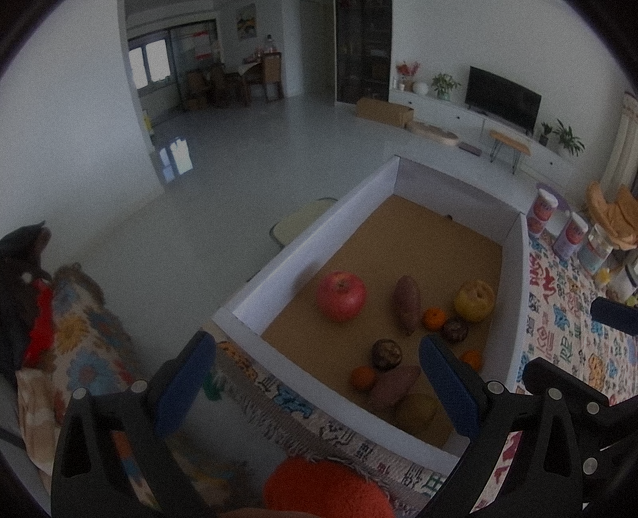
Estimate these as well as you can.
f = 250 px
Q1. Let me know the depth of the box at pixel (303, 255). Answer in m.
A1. Roughly 0.320 meters.

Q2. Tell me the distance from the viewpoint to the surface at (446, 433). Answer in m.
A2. Somewhere near 0.221 meters.

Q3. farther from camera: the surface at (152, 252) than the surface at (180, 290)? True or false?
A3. true

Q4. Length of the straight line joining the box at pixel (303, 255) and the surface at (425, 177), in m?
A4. About 0.333 meters.

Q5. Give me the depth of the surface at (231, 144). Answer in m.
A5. It's 2.145 meters away.

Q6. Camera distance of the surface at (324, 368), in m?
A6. The camera is 0.293 meters from the surface at (324, 368).

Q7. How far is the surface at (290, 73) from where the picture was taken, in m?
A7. The camera is 3.226 meters from the surface at (290, 73).

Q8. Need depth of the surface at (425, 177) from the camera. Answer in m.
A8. I'd say 0.462 meters.

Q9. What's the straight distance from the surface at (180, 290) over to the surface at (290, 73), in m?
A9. Roughly 3.997 meters.

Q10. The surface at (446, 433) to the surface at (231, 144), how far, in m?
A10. Best guess: 2.581 meters.

